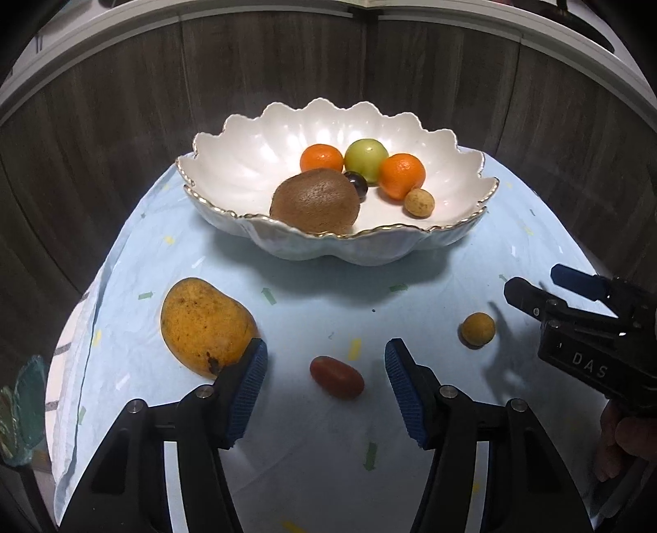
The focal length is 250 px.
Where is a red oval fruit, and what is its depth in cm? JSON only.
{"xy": [336, 376], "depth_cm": 12.0}
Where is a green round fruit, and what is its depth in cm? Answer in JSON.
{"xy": [366, 159], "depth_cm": 22.3}
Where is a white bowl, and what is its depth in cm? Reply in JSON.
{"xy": [246, 163], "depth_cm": 25.1}
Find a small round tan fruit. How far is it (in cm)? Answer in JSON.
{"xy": [477, 329], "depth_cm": 13.3}
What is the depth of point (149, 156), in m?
0.34
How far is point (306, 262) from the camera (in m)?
0.19
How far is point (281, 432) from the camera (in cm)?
11.1
